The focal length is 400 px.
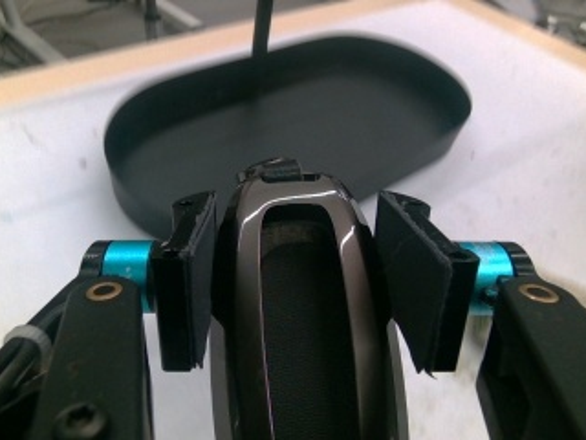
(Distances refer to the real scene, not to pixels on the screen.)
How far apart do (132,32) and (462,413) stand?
1.86 meters

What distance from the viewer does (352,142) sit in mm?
324

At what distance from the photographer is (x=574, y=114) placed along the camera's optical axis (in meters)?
0.43

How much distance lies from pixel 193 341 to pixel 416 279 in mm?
48

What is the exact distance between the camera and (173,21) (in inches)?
61.94

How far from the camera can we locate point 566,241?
29.2 centimetres

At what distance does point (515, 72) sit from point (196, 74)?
1.234 feet

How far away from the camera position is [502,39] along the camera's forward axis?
0.54 meters

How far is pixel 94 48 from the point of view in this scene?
149.6cm

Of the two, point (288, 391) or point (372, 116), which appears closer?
point (288, 391)

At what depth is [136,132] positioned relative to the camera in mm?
274

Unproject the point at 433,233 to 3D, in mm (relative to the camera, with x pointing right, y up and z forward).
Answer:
(28, -3, 84)

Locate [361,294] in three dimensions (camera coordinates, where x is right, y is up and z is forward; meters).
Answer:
(0.016, -0.018, 0.095)

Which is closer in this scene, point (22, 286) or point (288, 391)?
point (288, 391)

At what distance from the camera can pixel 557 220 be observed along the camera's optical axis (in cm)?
30.6

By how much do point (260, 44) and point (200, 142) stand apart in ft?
0.29

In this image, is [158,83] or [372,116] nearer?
[158,83]
